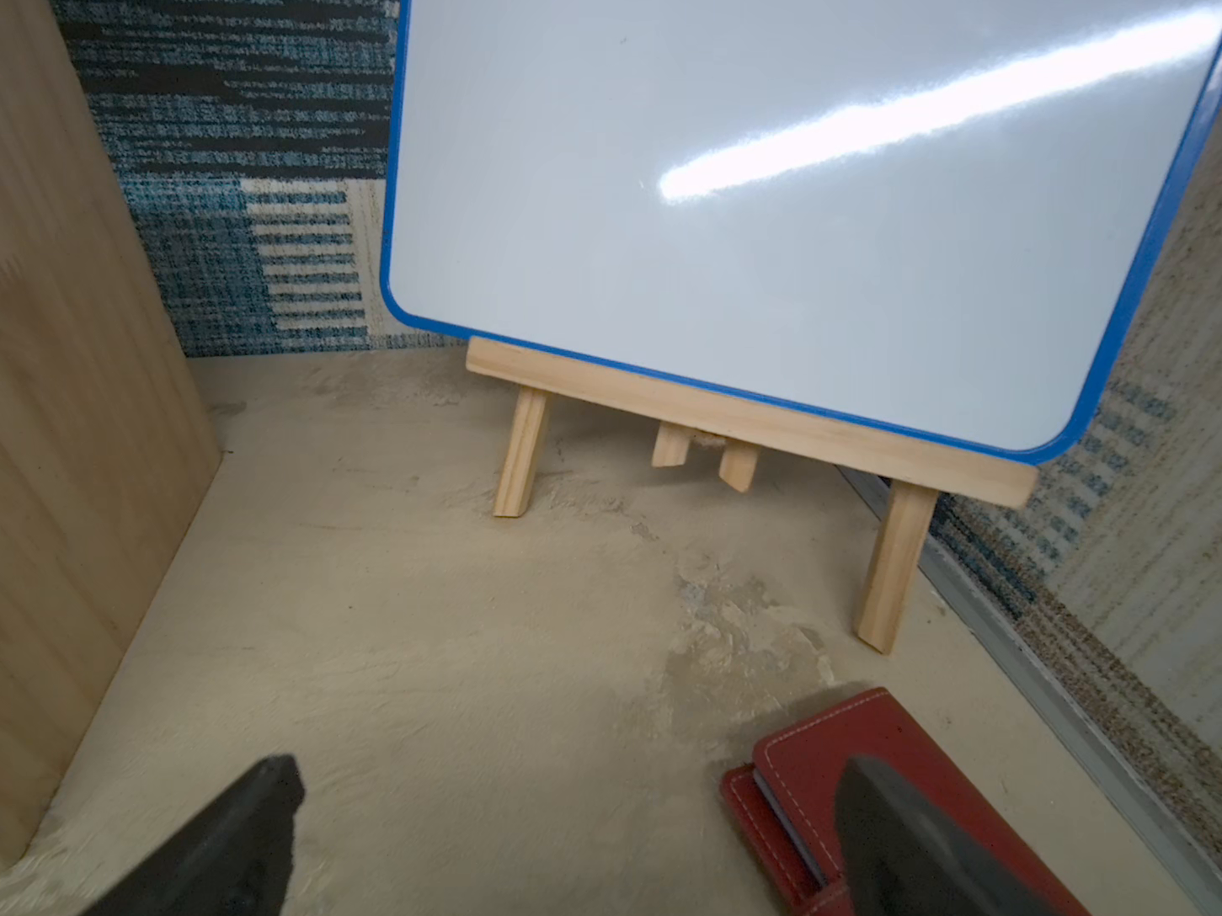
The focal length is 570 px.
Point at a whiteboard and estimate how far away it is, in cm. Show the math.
Pixel: (828, 193)
Edges: (386, 216), (1171, 216)
Size in the image = 1171 - 386 = 785 px
True size ~ 30.1 cm
Distance = focal length * true size / size in the image = 570 * 30.1 / 785 = 21.9 cm
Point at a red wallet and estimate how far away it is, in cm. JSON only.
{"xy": [800, 761], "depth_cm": 19.0}
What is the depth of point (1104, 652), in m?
0.27
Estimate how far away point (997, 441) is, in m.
0.21
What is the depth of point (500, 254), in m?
0.26
